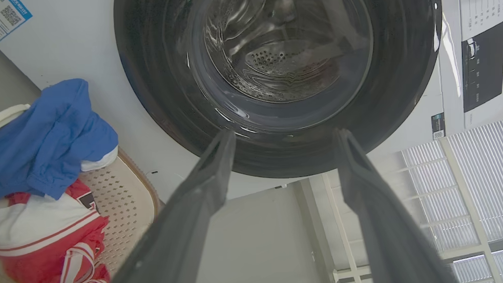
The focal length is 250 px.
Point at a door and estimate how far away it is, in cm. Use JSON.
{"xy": [150, 72], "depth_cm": 41.6}
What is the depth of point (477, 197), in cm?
162.4
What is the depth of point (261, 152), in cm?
51.2
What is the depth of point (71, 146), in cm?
39.5
